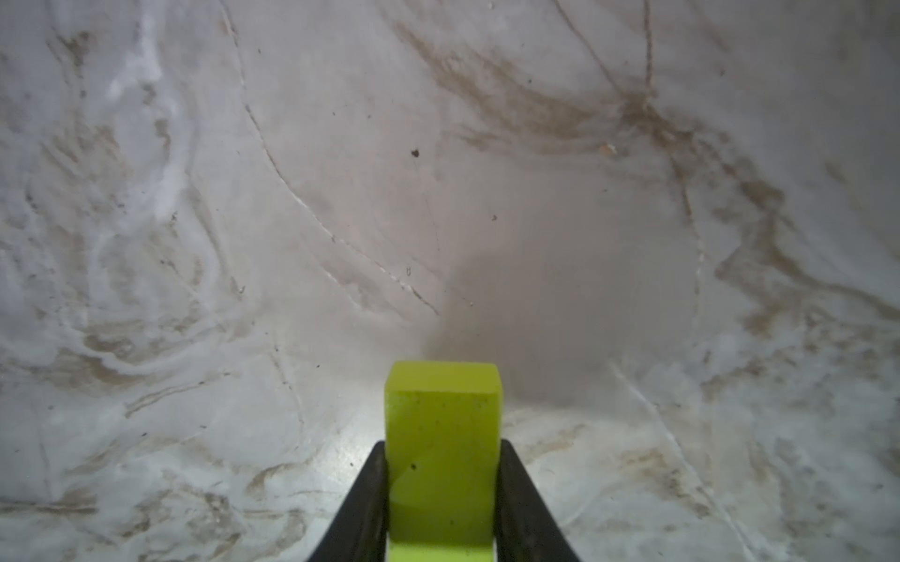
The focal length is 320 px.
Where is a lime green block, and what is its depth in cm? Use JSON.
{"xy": [442, 399], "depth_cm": 7.7}
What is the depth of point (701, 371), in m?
0.11
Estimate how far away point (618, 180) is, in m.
0.10
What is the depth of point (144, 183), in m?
0.12
